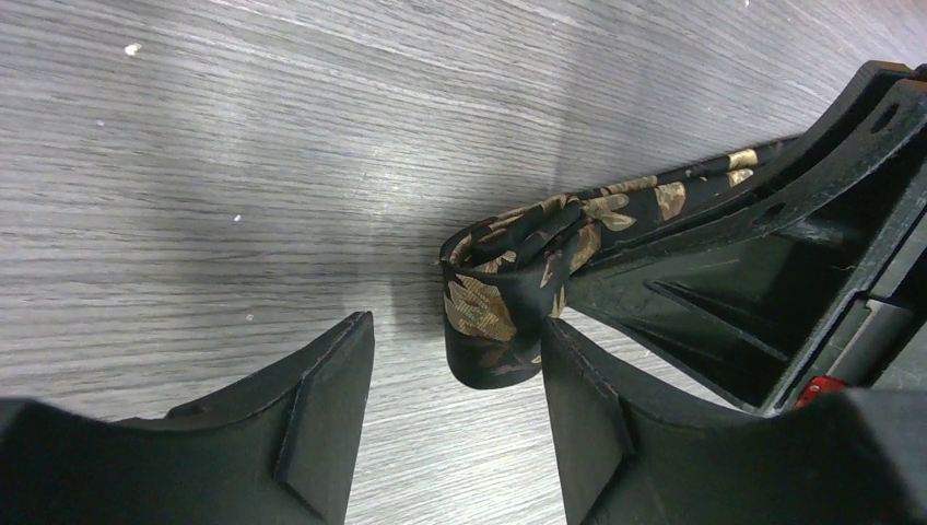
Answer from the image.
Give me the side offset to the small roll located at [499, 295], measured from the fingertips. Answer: Right: 0.013 m
